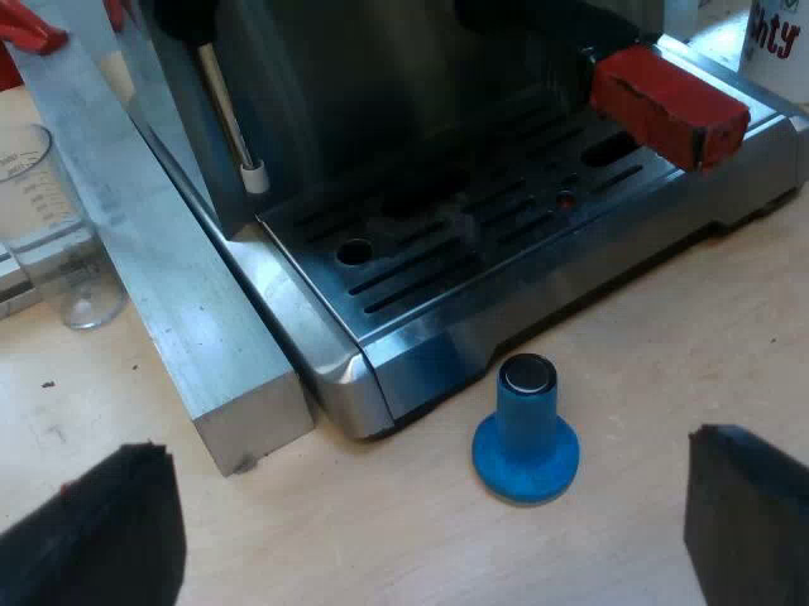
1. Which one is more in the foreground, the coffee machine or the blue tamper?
the blue tamper
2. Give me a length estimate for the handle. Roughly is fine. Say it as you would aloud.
five centimetres
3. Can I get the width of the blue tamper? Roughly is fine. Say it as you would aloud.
five centimetres
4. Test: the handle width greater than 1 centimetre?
yes
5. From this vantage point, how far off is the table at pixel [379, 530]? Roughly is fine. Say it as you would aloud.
thirty-six centimetres
